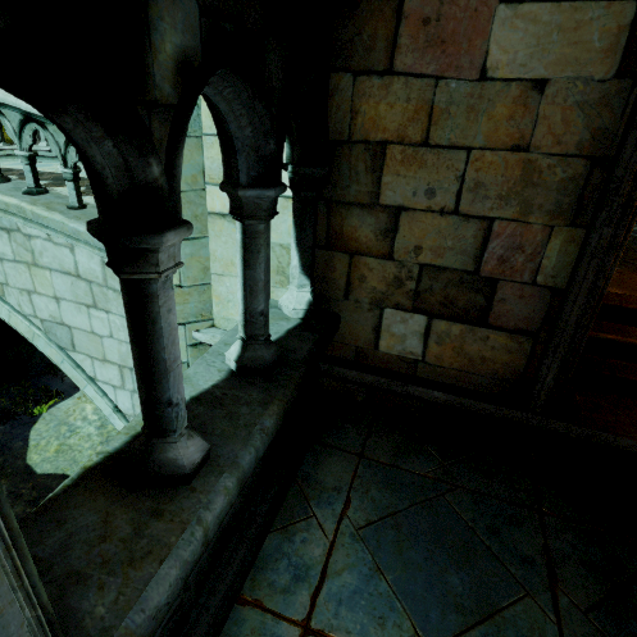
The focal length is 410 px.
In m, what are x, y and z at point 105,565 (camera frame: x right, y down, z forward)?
(-0.86, 0.99, 1.63)

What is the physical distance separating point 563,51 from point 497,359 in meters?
2.24

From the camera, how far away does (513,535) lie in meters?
3.00

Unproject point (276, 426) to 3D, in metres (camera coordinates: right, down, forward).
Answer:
(-0.27, 0.66, 2.53)

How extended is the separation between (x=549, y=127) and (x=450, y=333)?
168 centimetres

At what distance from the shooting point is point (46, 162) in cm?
832

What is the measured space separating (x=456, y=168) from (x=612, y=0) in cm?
118

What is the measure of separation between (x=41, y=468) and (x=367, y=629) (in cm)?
1012

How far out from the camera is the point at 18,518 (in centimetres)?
854

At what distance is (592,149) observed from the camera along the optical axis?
2757mm

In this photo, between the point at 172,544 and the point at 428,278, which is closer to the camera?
the point at 172,544

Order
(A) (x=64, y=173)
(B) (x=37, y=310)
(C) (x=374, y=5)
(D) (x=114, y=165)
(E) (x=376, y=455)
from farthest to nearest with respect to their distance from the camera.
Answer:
(B) (x=37, y=310), (A) (x=64, y=173), (E) (x=376, y=455), (C) (x=374, y=5), (D) (x=114, y=165)

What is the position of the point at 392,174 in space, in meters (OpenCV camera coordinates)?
(0.57, -1.12, 3.20)

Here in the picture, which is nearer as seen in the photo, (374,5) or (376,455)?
(374,5)

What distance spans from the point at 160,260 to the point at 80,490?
4.07 feet

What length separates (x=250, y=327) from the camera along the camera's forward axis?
2700 millimetres

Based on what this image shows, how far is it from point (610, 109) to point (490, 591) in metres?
3.10

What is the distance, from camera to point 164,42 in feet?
4.27

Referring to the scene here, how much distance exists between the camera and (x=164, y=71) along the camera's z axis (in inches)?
52.4

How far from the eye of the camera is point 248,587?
99.4 inches

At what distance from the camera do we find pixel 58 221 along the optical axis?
15.2ft

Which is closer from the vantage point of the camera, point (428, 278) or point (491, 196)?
point (491, 196)

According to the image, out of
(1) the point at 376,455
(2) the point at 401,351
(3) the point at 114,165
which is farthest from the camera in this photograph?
(2) the point at 401,351
